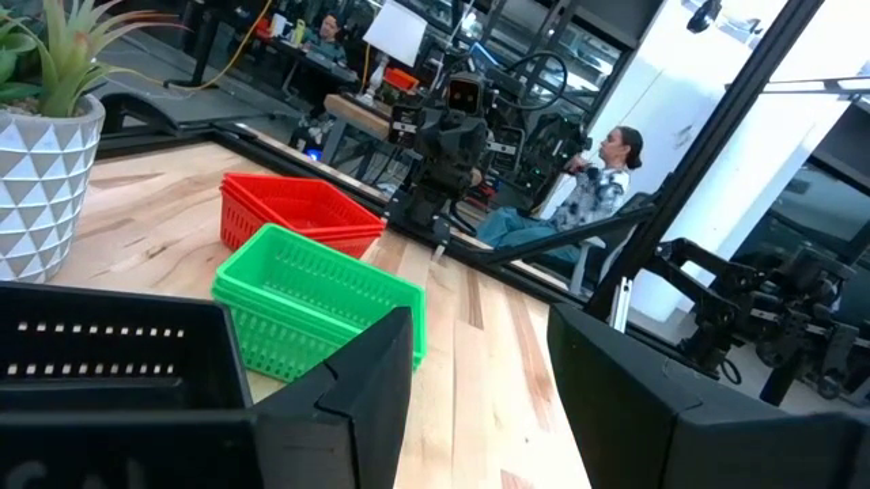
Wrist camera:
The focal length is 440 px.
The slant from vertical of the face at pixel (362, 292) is 7 deg.
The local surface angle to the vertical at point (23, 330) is 11 deg.
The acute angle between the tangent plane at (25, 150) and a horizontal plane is 89 deg.
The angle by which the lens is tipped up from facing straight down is 72 deg.
